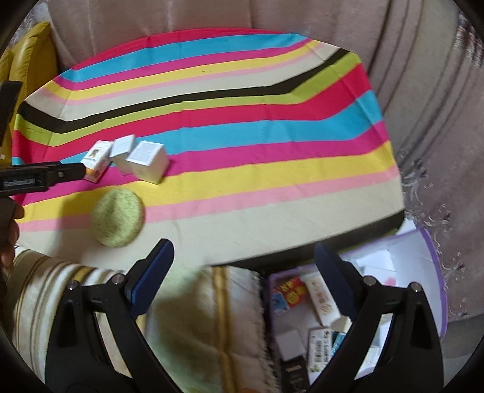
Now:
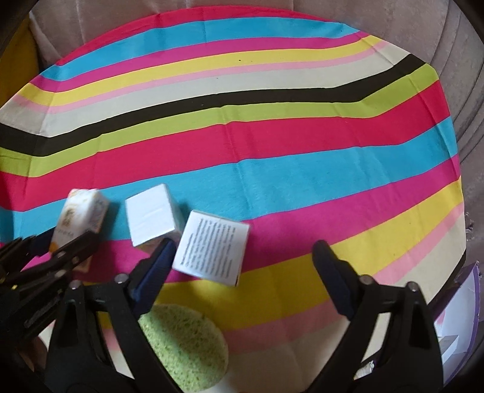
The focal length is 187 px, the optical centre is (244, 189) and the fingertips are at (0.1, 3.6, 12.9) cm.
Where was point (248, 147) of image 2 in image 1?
[187, 122]
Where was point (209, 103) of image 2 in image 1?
[174, 100]
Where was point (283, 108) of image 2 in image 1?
[222, 101]
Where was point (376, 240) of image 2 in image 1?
[258, 172]
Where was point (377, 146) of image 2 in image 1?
[291, 120]
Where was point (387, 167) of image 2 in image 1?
[293, 132]
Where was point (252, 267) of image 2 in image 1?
[168, 175]
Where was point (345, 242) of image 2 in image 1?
[228, 169]
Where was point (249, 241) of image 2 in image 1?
[171, 163]
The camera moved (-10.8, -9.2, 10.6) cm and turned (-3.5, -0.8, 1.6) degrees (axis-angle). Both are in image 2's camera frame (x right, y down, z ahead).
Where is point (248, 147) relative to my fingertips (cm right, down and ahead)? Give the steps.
Same point in image 1: (187, 122)
Lens distortion: too large to triangulate
Depth by eye ≈ 20.4 cm
Right of the camera = (x − centre x) × depth ÷ focal length = (248 − 244) × 20.4 ÷ 187 = 0.4 cm
Down from the camera = (y − centre y) × depth ÷ focal length = (147 − 189) × 20.4 ÷ 187 = -4.6 cm
Offset = (right, down, depth) − fingertips = (0.4, -4.6, 20.4) − (0.1, 3.6, 12.9) = (0.3, -8.2, 7.5) cm
Between the fingers? no
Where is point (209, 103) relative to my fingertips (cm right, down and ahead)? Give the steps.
Same point in image 1: (174, 100)
Lens distortion: too large to triangulate
Depth by eye ≈ 25.0 cm
Right of the camera ≈ -5.1 cm
Down from the camera ≈ -12.7 cm
Offset = (right, down, depth) − fingertips = (-5.1, -12.7, 25.0) − (0.1, 3.6, 12.9) = (-5.2, -16.3, 12.1) cm
Between the fingers? no
